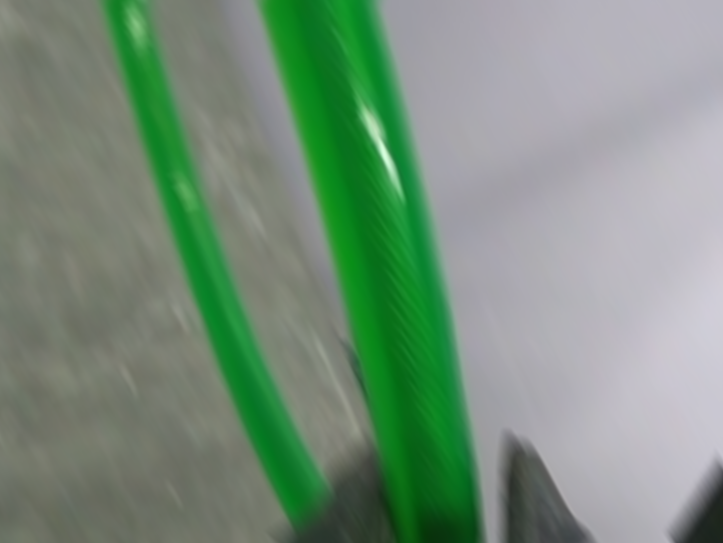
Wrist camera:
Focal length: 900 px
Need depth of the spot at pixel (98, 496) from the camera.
44.8 centimetres
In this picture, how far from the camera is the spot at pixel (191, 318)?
58.5 centimetres
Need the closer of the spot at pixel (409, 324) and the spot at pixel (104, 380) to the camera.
the spot at pixel (409, 324)
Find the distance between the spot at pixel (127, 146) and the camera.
61.3 centimetres
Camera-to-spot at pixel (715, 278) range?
66.6 centimetres
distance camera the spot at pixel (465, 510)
10.8 centimetres
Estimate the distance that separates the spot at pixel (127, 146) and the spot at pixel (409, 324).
54.1 centimetres
